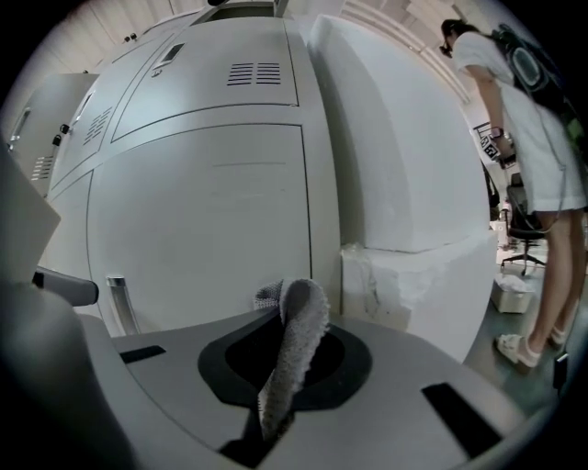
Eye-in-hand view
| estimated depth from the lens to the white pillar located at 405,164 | 3.4 inches |
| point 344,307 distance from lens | 4.8 inches |
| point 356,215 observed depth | 5.3 inches |
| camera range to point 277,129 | 4.5 inches |
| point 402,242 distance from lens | 3.9 inches |
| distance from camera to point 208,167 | 4.1 inches |
